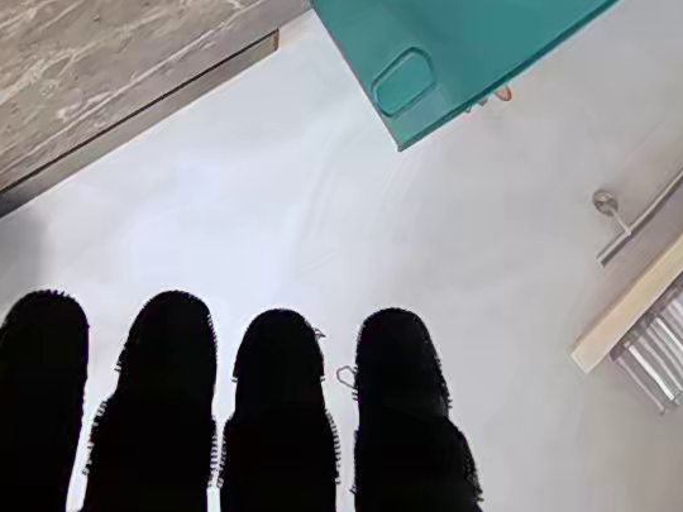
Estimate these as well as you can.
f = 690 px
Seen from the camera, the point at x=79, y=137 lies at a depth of 470 millimeters.
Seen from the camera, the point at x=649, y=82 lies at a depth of 846 millimeters.
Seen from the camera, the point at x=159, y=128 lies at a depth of 619 millimeters.
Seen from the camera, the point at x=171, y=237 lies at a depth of 608 millimeters.
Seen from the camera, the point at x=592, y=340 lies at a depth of 729 millimeters.
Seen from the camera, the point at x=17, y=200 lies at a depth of 511 millimeters.
